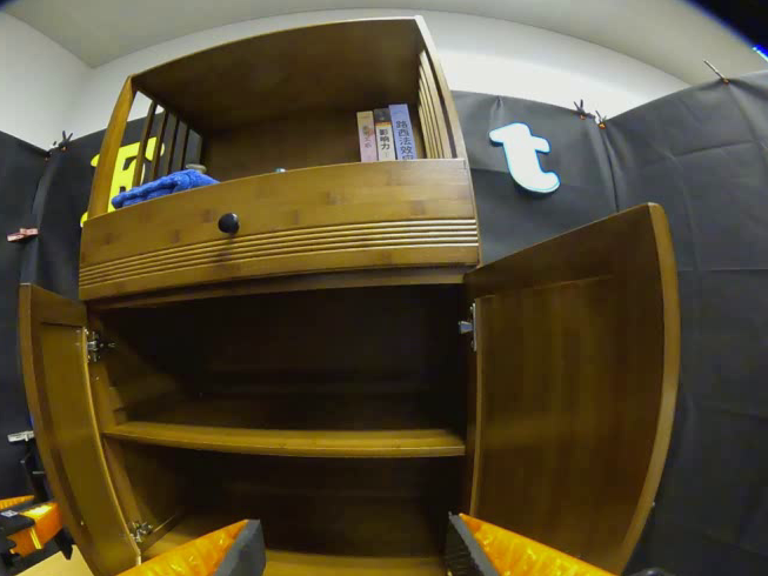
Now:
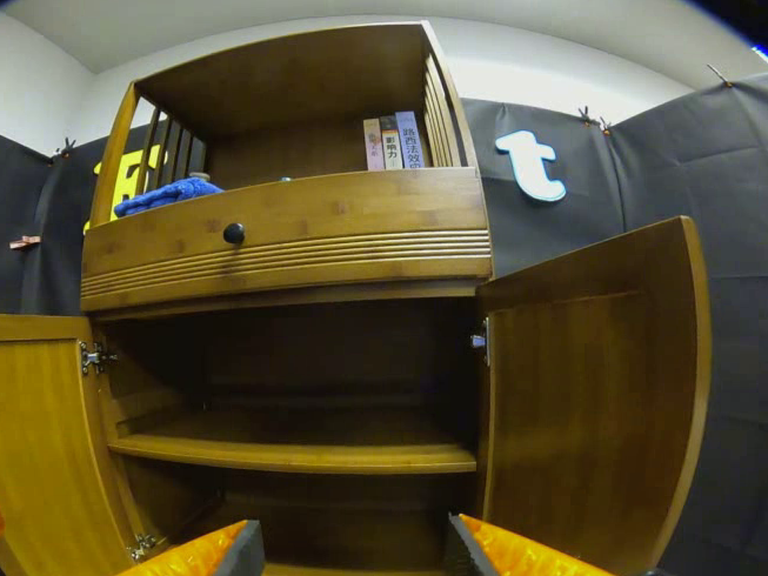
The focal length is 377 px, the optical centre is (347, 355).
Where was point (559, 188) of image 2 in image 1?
[552, 180]
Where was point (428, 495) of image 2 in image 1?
[419, 482]
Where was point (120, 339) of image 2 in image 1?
[117, 327]
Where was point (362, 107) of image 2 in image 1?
[357, 100]
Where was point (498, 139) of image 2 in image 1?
[492, 131]
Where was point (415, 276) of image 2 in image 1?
[404, 264]
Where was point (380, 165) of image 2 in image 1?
[373, 156]
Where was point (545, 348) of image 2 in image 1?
[526, 332]
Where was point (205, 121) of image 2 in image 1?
[201, 114]
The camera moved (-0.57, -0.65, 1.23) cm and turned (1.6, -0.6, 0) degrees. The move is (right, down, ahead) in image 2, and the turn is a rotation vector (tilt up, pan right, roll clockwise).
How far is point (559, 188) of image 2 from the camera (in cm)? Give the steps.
Same point in image 1: (552, 180)
Lens distortion: too large to triangulate
Estimated depth ≈ 90.0 cm
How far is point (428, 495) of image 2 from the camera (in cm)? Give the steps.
Same point in image 1: (419, 482)
Lens distortion: too large to triangulate
Estimated depth ≈ 81.7 cm
